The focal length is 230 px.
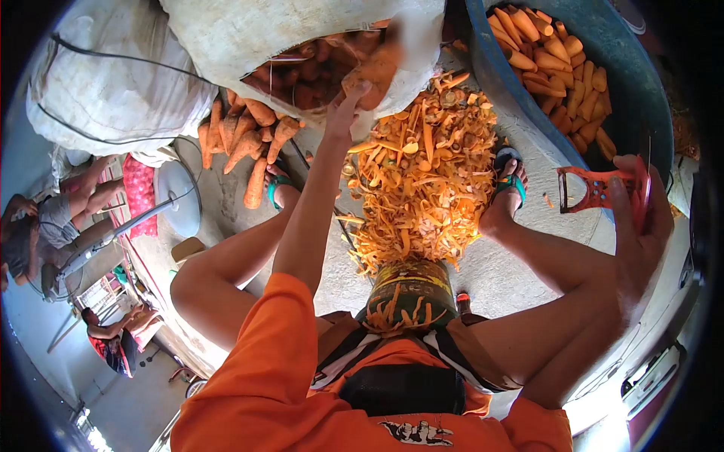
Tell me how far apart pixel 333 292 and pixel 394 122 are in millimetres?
647

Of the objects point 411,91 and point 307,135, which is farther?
point 307,135

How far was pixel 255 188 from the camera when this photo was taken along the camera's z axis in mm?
726

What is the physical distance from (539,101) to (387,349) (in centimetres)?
69.7

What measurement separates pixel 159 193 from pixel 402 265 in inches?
50.60

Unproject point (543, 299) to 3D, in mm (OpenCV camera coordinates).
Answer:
(721, 276, 633)

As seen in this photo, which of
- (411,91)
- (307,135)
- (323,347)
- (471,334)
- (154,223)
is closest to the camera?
(471,334)

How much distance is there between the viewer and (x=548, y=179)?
521 millimetres

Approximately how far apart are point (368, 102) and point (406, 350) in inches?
17.43

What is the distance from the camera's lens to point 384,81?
359 mm

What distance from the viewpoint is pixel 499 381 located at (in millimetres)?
265

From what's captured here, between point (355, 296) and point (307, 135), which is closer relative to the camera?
point (307, 135)

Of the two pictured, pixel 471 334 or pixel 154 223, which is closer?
pixel 471 334

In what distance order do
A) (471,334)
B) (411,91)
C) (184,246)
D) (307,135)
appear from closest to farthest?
(471,334)
(411,91)
(307,135)
(184,246)

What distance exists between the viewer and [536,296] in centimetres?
65.6

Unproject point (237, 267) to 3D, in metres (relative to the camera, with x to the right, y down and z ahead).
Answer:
(-0.242, 0.086, 0.439)

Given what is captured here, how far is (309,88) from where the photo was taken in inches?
21.04

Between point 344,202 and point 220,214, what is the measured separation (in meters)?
0.57

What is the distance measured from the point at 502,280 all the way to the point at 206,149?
1.18m

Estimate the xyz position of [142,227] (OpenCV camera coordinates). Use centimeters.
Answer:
(-126.5, 0.8, 97.1)

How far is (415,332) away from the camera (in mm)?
455

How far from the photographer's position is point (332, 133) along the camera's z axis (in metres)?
0.38

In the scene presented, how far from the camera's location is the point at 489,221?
1.822 feet
